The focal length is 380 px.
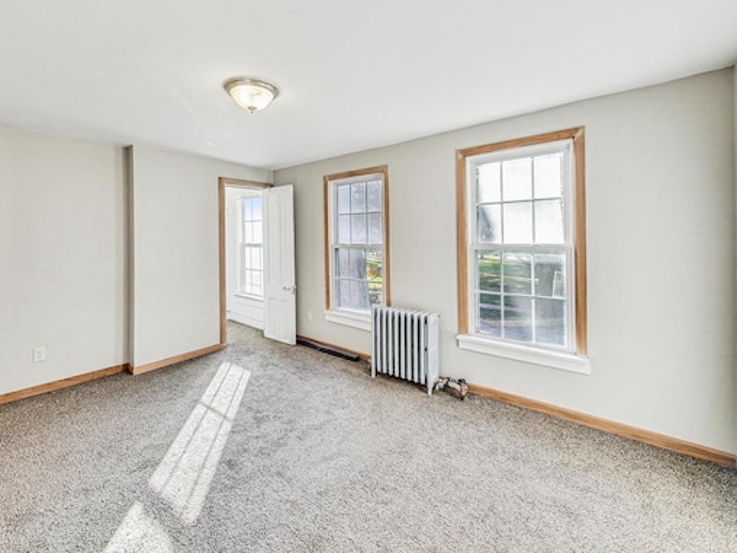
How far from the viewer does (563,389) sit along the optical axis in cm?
294

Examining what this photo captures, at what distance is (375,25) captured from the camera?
1.70 m

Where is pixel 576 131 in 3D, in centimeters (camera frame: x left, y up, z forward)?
(-146, 103, 275)

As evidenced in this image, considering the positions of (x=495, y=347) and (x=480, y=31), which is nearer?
(x=480, y=31)

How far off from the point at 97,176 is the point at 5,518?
2.87 meters

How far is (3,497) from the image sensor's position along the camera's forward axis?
1.89 meters

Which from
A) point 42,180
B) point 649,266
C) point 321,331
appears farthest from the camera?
point 321,331

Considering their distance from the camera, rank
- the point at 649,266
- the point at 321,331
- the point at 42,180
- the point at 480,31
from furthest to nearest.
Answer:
the point at 321,331, the point at 42,180, the point at 649,266, the point at 480,31

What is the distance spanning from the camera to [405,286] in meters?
3.78

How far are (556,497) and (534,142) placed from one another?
2347 mm

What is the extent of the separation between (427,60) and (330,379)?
279cm

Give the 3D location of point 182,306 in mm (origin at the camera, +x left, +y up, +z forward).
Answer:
(2087, -334, 4100)

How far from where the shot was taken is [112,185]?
3.57 metres

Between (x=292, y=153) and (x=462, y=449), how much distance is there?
323cm

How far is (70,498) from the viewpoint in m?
1.90

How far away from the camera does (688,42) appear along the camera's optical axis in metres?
1.97

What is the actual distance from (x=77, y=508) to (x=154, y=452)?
533mm

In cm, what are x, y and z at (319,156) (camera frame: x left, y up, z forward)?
(56, 137, 422)

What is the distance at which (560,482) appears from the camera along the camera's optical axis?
7.20ft

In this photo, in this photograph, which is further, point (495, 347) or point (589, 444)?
point (495, 347)

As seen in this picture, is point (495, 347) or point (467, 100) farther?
point (495, 347)

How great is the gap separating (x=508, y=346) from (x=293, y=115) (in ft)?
8.17

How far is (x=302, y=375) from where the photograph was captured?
148 inches
